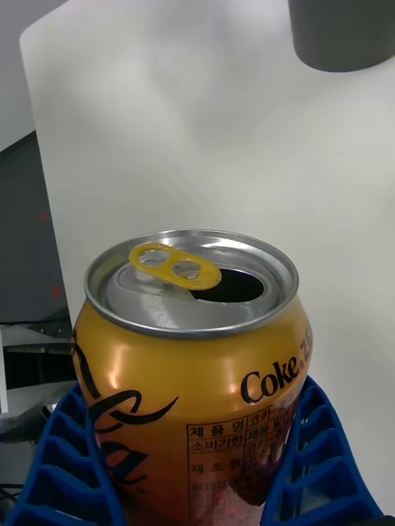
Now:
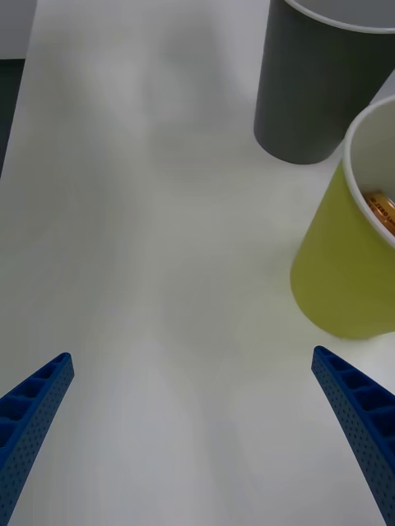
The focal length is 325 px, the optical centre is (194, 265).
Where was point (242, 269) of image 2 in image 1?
[372, 224]
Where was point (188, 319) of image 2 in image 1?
[335, 311]
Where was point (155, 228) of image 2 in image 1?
[242, 219]
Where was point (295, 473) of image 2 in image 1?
out of view
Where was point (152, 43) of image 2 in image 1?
[149, 37]
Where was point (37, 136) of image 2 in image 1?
[77, 180]
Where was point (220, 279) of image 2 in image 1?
[351, 246]
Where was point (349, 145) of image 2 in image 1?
out of view
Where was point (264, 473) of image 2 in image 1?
out of view
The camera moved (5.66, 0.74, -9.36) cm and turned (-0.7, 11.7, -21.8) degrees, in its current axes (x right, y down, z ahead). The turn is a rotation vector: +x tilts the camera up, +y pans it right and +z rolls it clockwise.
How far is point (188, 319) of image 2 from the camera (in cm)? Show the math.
Match in image 1: (335, 311)
Lens distortion: small
With the camera's turn undone = (335, 311) rotated by (0.7, -11.7, 21.8) degrees = (239, 339)
Shift in x = 239 − 188 = 51 px
Pixels from centre = 239 − 194 = 45 px
Depth = (focal length × move right − pixels from centre × move ahead) / shift = (325 × 5.66 − 45 × (-9.36)) / 51 = (1839.5 − (-421.2)) / 51 = 2260.7 / 51 = 44.3 cm
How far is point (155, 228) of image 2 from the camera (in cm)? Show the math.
Match in image 1: (242, 219)
Lens distortion: small
With the camera's turn undone = (242, 219) rotated by (0.7, -11.7, 21.8) degrees = (191, 224)
Shift in x = 191 − 155 = 36 px
Pixels from centre = 191 − 194 = -3 px
Depth = (focal length × move right − pixels from centre × move ahead) / shift = (325 × 5.66 − (-3) × (-9.36)) / 36 = (1839.5 − 28.08) / 36 = 1811.42 / 36 = 50.3 cm
